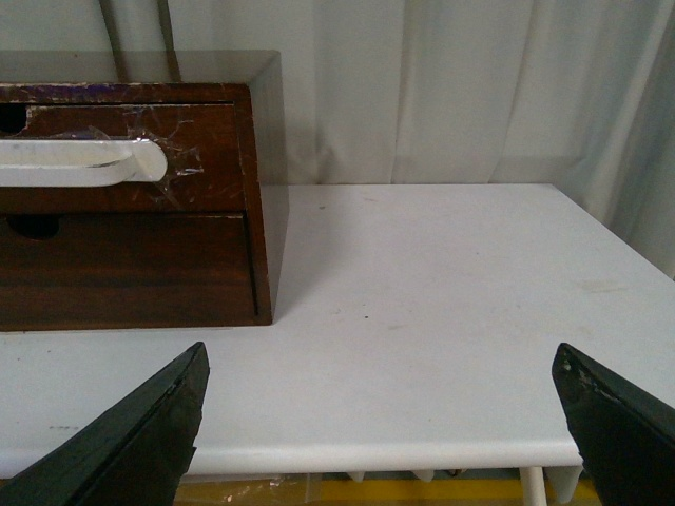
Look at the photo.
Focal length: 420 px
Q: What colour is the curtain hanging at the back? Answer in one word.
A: White
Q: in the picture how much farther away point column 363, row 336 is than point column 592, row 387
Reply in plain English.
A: Point column 363, row 336 sits 308 millimeters further back.
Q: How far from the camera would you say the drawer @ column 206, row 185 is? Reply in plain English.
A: Depth: 315 millimeters.
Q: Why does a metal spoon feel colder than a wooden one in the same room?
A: Metal conducts heat away from your hand faster than wood does.
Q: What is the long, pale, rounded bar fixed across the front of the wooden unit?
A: It is a handle for pulling a drawer.
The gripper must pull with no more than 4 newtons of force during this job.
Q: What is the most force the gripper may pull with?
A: 4 newtons
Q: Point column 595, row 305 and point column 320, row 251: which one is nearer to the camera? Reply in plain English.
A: Point column 595, row 305, I think.
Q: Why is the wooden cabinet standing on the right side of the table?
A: It's actually on the left side.
